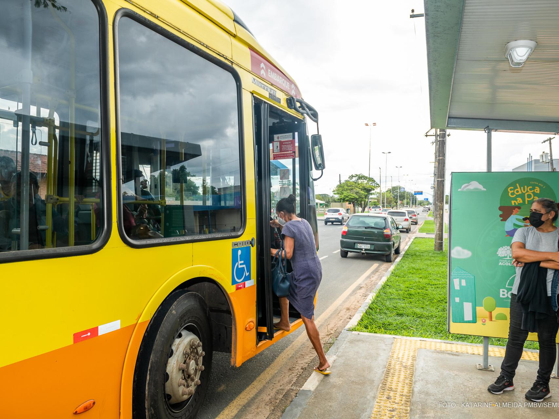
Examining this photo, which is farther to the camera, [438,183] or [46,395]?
[438,183]

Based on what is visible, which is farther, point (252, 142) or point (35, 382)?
point (252, 142)

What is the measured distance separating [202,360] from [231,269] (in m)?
0.77

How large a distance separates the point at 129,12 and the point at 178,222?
1.40 m

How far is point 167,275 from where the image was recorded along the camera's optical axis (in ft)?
9.26

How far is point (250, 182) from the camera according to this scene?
3.92 meters

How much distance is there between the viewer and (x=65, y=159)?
219 centimetres

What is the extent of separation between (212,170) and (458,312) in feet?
10.1

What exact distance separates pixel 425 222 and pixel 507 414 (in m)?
44.2

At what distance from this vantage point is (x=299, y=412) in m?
3.51

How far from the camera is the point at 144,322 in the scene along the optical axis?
103 inches

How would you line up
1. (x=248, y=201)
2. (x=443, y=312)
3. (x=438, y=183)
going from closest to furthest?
(x=248, y=201)
(x=443, y=312)
(x=438, y=183)

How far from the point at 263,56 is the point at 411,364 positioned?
145 inches

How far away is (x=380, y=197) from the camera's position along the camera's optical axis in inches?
2643

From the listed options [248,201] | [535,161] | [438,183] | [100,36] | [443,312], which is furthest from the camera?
[535,161]

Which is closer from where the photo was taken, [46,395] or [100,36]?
[46,395]

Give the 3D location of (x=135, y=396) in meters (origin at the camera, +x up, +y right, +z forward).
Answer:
(-1.19, -0.92, 2.64)

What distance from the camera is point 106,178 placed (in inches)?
93.7

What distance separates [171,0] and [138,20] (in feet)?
1.56

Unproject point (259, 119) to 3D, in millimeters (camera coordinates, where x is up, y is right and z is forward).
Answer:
(905, -198, 4175)

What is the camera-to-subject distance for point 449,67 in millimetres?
3900

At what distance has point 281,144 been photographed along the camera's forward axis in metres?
5.29

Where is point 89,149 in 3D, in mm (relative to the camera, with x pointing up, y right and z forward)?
(338, -1067, 2330)
